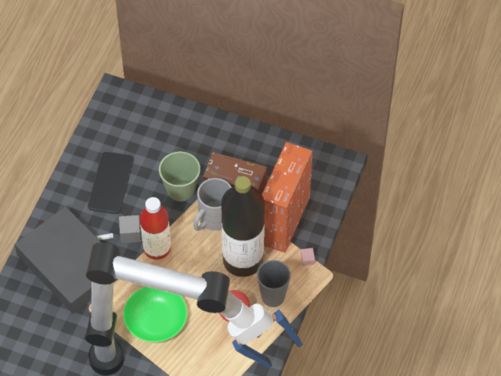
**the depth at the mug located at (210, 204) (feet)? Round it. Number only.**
12

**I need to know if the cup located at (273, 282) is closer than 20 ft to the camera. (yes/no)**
Yes.

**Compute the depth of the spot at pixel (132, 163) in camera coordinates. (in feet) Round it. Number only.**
12

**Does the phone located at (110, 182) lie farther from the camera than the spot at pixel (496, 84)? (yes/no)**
No.

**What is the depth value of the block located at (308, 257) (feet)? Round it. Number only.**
11

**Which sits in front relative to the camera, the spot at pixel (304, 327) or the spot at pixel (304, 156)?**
spot at pixel (304, 156)

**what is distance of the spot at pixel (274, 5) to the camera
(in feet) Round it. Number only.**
11

